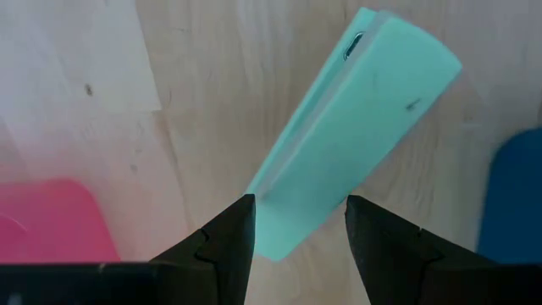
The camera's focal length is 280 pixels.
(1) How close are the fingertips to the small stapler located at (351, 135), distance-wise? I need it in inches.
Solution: 1.4 in
